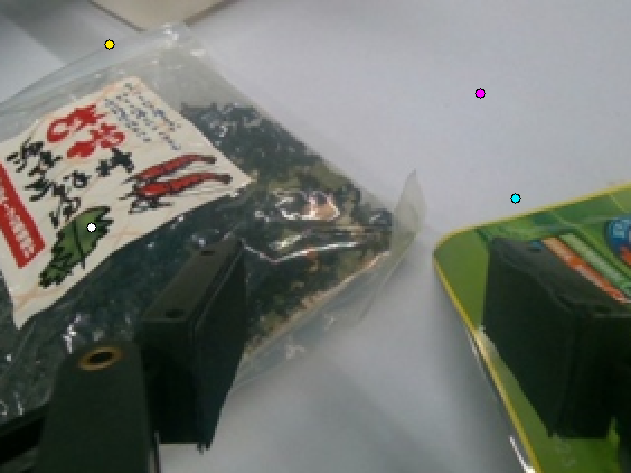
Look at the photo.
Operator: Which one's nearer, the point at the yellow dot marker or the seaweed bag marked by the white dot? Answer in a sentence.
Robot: Looking at the point at the yellow dot marker and the seaweed bag marked by the white dot, what sits nearer the lens is the seaweed bag marked by the white dot.
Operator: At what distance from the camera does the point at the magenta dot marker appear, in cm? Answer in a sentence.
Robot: The point at the magenta dot marker lies at roughly 23.8 centimeters from the camera.
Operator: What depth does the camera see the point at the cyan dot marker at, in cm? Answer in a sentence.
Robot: From the lens, the point at the cyan dot marker is about 19.0 centimeters away.
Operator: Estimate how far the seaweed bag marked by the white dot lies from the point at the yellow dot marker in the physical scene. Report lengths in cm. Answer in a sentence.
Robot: Going straight from the point at the yellow dot marker to the seaweed bag marked by the white dot covers 21.5 centimeters.
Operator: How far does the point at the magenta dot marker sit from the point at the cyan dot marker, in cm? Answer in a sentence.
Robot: As the crow flies, the point at the cyan dot marker to the point at the magenta dot marker is 8.0 centimeters.
